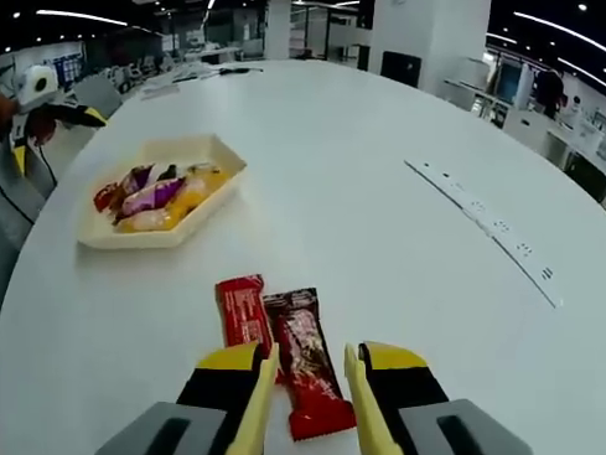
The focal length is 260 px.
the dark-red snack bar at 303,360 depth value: 5.4 in
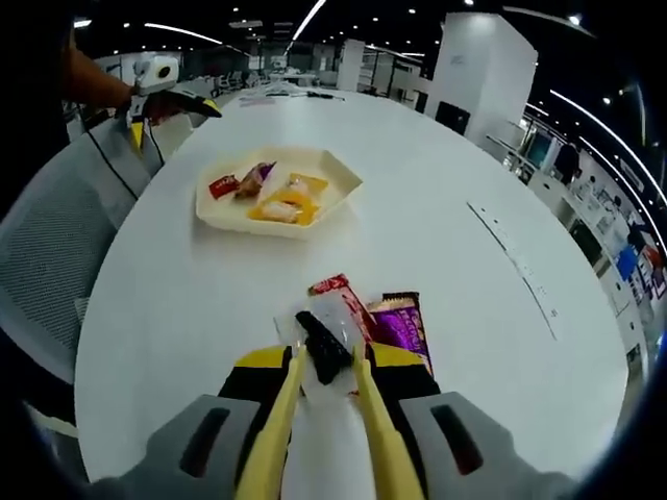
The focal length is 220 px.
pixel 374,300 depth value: 7.5 in
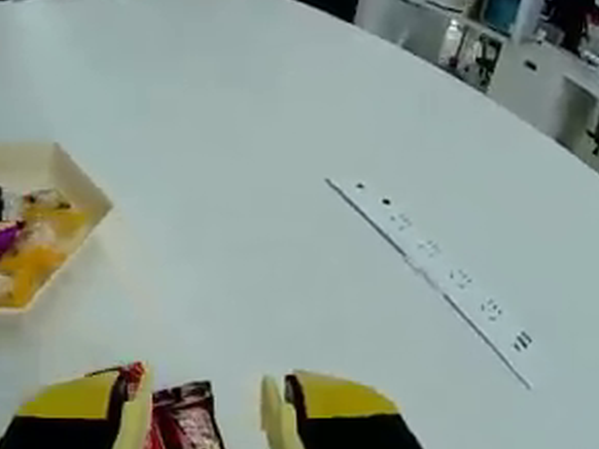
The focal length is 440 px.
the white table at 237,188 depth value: 16.4 in
